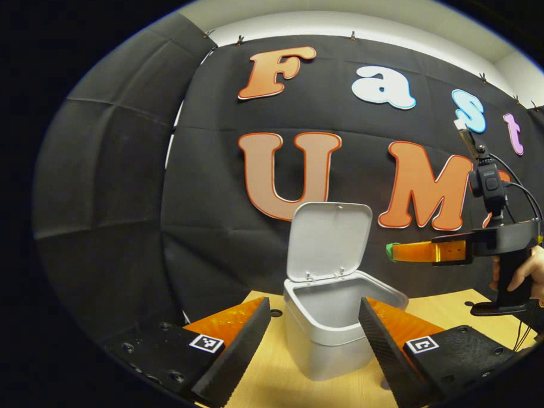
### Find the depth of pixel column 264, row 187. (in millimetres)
~657 millimetres

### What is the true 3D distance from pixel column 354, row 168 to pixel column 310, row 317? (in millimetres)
~495 millimetres

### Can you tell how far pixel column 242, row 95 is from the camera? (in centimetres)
~64 centimetres

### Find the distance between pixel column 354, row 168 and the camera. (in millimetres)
~552 millimetres

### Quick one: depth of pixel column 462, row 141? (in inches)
~16 inches

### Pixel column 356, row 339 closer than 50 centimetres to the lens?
yes

